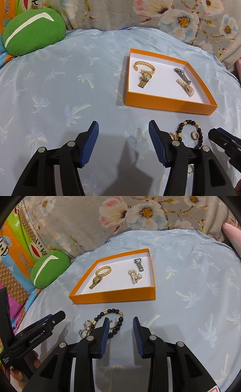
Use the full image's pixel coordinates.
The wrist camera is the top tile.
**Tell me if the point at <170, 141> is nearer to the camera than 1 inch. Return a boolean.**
False

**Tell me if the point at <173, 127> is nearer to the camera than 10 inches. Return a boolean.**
True

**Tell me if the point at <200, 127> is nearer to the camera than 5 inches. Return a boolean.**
False

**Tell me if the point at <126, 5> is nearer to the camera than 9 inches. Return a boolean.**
False

